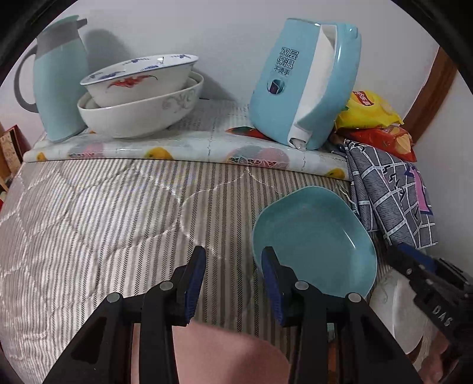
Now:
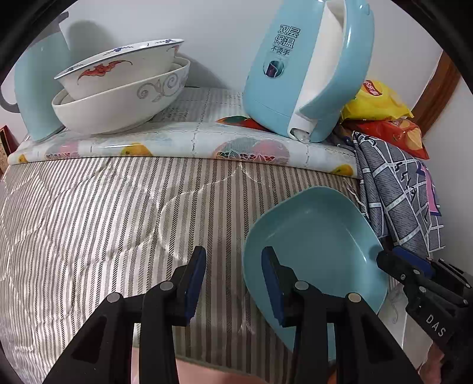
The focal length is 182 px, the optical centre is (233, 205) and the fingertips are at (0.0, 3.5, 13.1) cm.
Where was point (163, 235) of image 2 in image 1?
[184, 225]
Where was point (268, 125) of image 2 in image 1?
[271, 135]
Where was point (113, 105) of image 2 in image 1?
[140, 113]
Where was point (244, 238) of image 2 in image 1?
[252, 228]
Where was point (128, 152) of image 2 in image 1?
[151, 155]
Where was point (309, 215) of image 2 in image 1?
[306, 210]
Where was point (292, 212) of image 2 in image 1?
[291, 206]
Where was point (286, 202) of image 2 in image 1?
[285, 199]
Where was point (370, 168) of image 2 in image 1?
[359, 170]
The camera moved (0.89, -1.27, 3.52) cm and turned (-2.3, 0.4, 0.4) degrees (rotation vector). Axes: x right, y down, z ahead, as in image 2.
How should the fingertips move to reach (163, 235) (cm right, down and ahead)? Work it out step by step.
In image 1: (184, 225)
Lens distortion: too large to triangulate
Depth: about 14.5 cm
Right of the camera: about -6.0 cm
Down from the camera: about 2.6 cm
From the fingertips = (right, down, depth) - fingertips = (-6.0, 2.6, 14.5) - (0.0, 3.5, 13.1) = (-6.0, -0.9, 1.4) cm
Between the fingers? no
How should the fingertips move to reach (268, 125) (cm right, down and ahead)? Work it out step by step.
In image 1: (271, 135)
Lens distortion: small
With the camera's turn undone = (271, 135) rotated by (2.3, -0.4, -0.4) degrees = (270, 126)
Parallax in x = 270 - 268 = 2 px, too small to triangulate
Depth: about 21.4 cm
Right of the camera: about 4.4 cm
Down from the camera: about -10.1 cm
From the fingertips = (right, down, depth) - fingertips = (4.4, -10.1, 21.4) - (0.0, 3.5, 13.1) = (4.4, -13.6, 8.3) cm
Between the fingers? no
